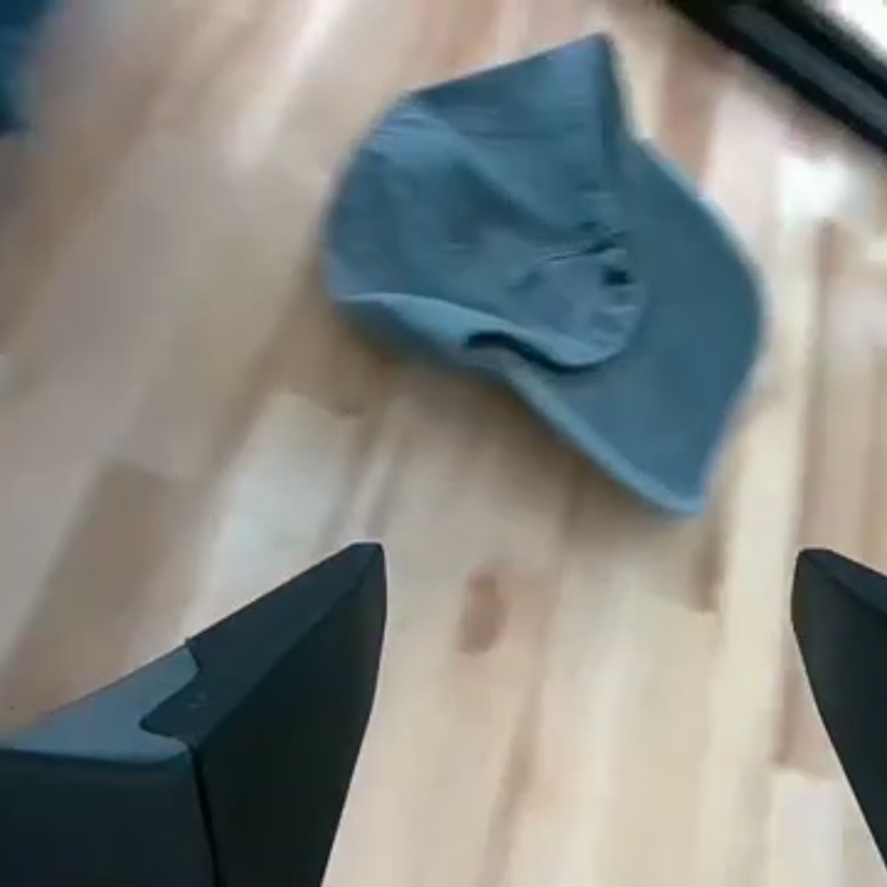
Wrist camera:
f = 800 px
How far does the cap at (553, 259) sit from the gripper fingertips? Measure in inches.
11.9
